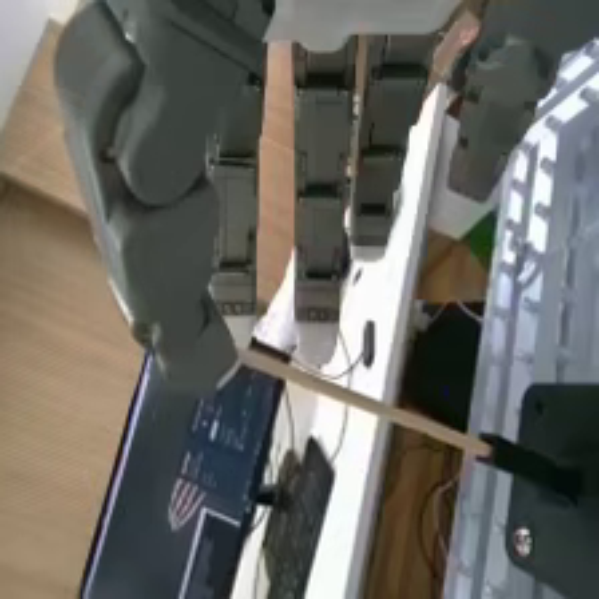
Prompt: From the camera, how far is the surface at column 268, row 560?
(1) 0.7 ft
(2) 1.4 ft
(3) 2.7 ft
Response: (3) 2.7 ft

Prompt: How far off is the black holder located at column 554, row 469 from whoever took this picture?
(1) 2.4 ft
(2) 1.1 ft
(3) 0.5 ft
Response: (3) 0.5 ft

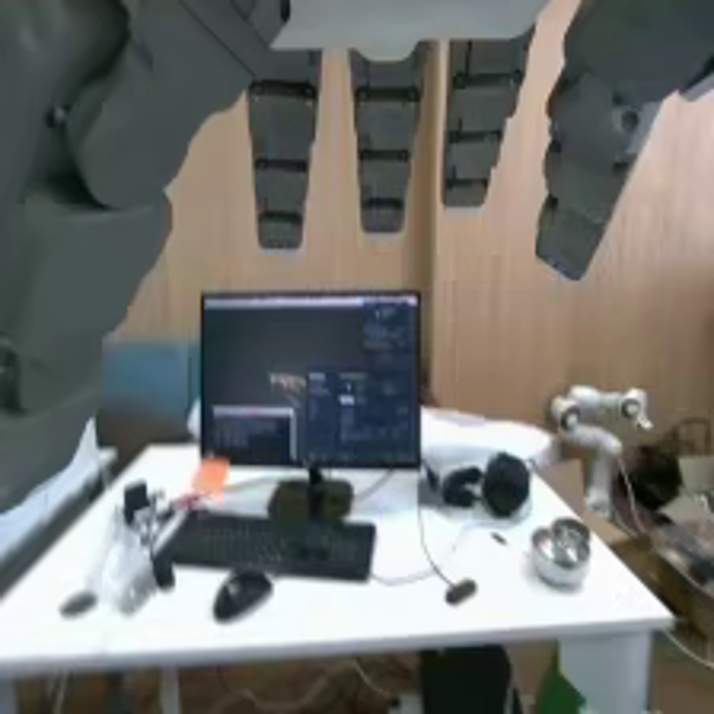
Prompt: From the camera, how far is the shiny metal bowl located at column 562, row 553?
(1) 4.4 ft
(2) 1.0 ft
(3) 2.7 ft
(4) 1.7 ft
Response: (3) 2.7 ft

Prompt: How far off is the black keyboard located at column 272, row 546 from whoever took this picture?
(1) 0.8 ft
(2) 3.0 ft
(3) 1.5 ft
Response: (2) 3.0 ft

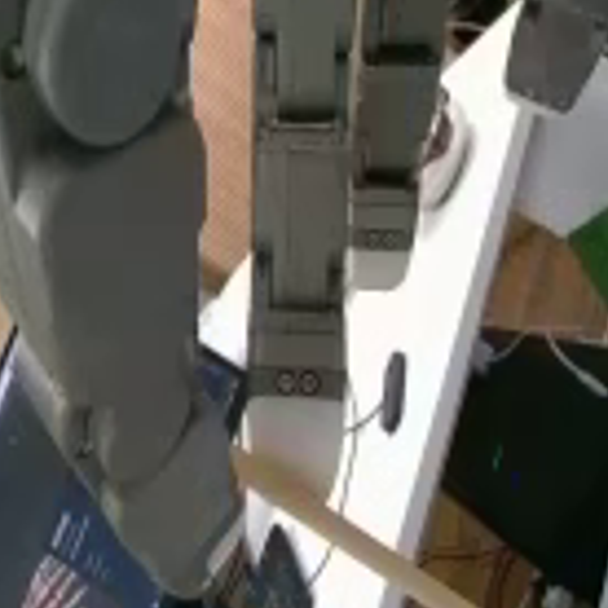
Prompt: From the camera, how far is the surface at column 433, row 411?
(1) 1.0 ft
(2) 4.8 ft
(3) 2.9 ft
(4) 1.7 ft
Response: (4) 1.7 ft

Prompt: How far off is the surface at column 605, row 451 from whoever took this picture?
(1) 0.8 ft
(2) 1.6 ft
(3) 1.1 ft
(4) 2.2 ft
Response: (4) 2.2 ft

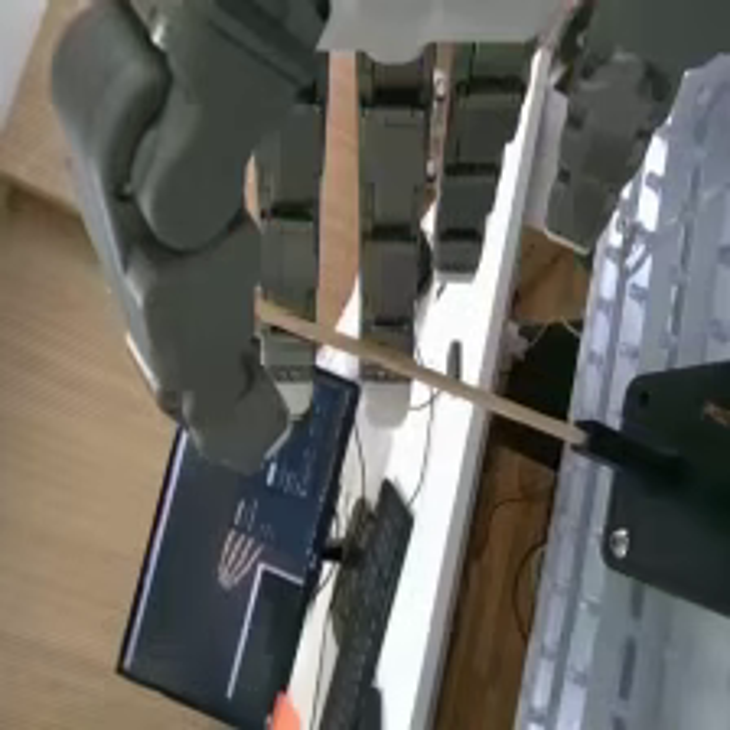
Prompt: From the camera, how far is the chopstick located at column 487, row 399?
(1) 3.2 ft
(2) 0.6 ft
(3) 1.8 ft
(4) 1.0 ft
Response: (2) 0.6 ft

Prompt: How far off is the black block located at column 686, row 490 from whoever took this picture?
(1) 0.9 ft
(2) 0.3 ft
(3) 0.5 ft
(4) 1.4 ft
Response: (3) 0.5 ft

